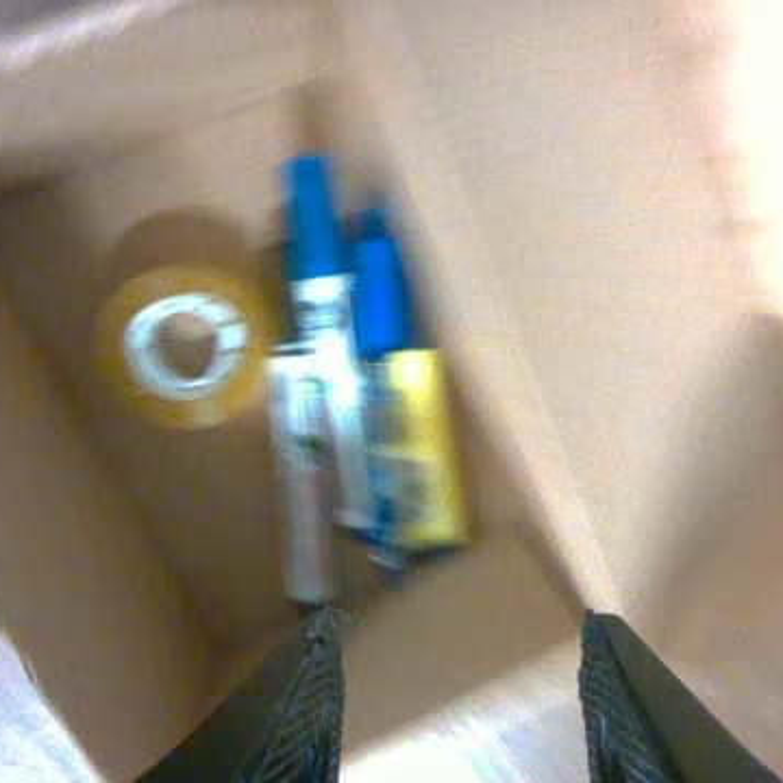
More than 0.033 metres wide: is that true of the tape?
yes
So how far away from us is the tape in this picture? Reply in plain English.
The depth is 0.242 metres.
